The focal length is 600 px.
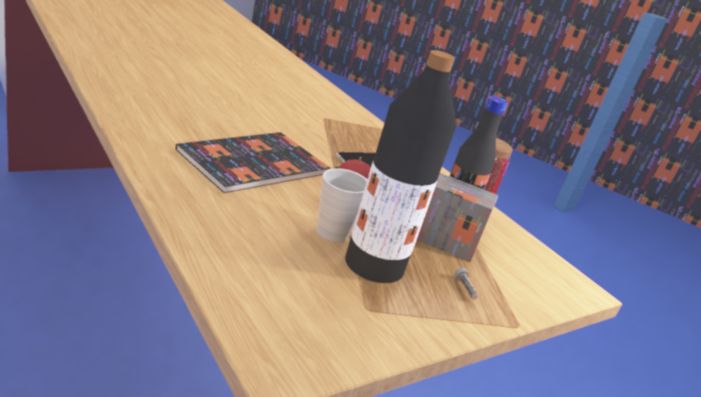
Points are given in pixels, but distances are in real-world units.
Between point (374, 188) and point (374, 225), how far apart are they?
49 mm

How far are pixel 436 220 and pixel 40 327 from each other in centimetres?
122.1

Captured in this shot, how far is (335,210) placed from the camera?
2.792ft

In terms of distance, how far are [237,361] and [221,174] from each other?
0.39 metres

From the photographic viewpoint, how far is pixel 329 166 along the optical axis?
43.56 inches

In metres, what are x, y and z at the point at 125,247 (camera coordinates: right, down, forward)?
(-0.750, 0.164, 1.985)

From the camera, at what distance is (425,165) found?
0.74 metres

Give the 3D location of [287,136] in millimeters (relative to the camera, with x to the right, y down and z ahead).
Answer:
(-122, -119, 1148)

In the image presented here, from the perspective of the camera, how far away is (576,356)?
208.0 cm

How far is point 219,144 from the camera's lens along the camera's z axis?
1.05 metres

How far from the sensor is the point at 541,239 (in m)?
2.81

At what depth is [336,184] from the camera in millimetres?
897

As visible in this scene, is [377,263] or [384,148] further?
[377,263]

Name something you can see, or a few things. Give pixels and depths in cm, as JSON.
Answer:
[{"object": "book", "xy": [251, 160], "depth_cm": 102.2}, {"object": "cup", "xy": [339, 203], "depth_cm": 84.4}, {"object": "bolt", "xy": [464, 279], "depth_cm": 85.7}, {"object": "bottle", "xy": [403, 174], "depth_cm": 74.1}]

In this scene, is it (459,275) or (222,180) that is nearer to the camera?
(459,275)

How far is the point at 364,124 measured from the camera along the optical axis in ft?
4.42

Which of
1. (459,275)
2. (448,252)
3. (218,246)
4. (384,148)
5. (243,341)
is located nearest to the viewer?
(243,341)

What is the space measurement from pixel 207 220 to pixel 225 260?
9.5cm
